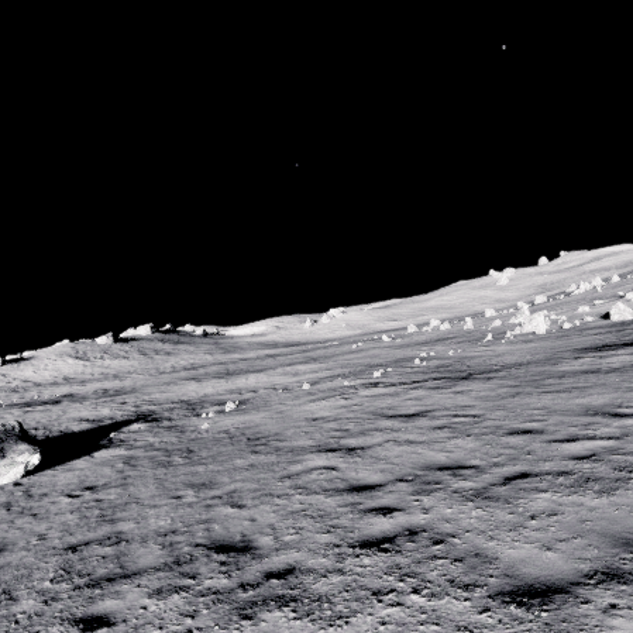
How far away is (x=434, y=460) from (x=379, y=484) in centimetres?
141

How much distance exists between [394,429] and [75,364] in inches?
2940

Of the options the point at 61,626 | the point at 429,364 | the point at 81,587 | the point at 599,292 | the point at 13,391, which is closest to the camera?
the point at 61,626

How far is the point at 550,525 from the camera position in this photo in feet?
18.1

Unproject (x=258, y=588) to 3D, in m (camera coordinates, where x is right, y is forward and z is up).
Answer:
(-0.70, 5.55, -3.40)

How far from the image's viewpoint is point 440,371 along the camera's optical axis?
21.4m

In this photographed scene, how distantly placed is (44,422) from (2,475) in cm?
1501

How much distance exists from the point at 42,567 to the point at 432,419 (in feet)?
30.2

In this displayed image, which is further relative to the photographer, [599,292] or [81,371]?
[81,371]

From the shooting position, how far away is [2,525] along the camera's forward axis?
36.2 ft

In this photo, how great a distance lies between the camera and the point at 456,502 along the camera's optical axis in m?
6.77

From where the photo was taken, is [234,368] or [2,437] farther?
[234,368]

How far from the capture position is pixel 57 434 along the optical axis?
77.9 feet

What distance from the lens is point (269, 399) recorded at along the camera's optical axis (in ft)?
77.3

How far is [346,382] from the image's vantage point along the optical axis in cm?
2321

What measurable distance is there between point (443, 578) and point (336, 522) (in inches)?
93.4

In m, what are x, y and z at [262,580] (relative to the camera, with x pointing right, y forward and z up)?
(-0.67, 5.72, -3.40)

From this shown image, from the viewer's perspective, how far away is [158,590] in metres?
6.07

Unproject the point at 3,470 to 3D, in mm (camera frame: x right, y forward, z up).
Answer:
(-10614, 15817, -5309)

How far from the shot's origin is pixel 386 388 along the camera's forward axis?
19.5 m

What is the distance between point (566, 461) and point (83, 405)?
3565 cm

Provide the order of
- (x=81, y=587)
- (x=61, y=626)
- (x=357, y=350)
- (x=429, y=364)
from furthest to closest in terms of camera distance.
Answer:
(x=357, y=350) > (x=429, y=364) > (x=81, y=587) > (x=61, y=626)

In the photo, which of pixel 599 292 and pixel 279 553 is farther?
pixel 599 292
